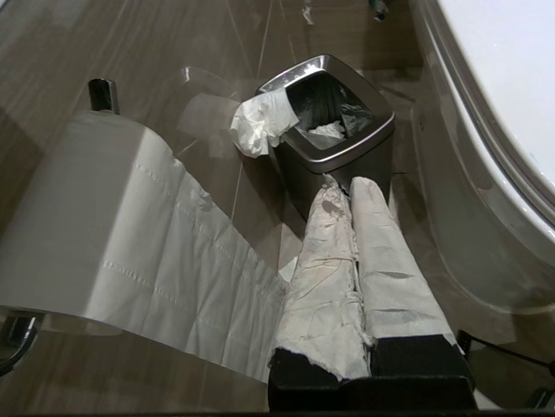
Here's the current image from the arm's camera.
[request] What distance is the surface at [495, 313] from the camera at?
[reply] Approximately 64.8 cm.
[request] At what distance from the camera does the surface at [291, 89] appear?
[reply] 67.4 cm, roughly.
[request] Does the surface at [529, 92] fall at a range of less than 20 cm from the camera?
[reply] nope
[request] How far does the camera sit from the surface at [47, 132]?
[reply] Close to 25.4 cm.
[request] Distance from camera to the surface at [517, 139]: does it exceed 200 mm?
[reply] yep
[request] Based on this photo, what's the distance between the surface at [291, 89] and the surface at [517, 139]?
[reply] I'd say 42.3 cm.
